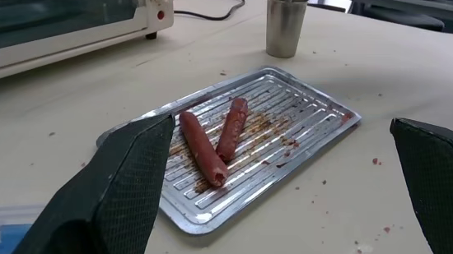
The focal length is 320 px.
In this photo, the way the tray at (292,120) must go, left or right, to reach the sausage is left.
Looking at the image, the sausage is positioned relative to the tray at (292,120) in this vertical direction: down.
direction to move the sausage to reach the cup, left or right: right
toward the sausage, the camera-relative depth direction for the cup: closer
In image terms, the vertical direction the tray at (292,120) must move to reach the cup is up.
